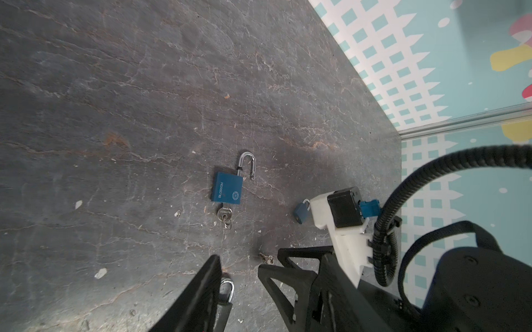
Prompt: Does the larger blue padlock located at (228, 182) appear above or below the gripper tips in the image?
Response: above

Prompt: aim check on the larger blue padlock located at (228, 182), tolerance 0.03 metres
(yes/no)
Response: no

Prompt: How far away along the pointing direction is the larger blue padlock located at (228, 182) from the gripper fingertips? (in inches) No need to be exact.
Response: approx. 5 inches

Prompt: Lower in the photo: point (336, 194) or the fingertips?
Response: the fingertips

